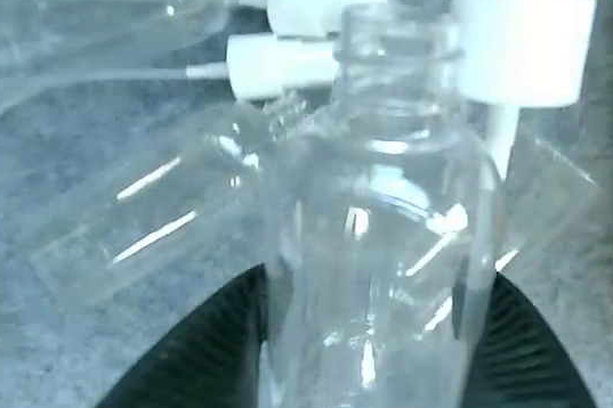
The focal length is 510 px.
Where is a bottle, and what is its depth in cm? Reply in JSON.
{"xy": [166, 203], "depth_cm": 20.9}
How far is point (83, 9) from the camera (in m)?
0.188
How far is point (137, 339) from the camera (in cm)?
22.8
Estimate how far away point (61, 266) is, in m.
0.219
